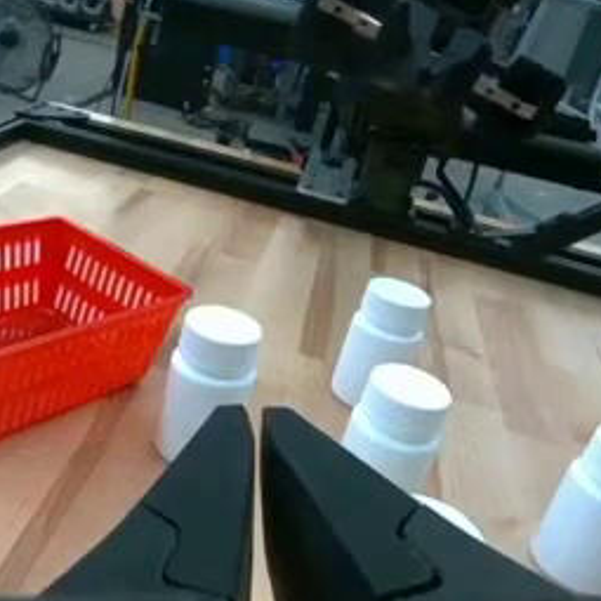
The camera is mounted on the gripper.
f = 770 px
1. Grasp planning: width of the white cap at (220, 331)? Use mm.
approximately 35mm
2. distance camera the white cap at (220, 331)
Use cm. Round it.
approximately 36cm
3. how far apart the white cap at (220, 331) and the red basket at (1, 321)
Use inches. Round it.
approximately 8in
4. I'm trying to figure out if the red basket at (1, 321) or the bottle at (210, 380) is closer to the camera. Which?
the bottle
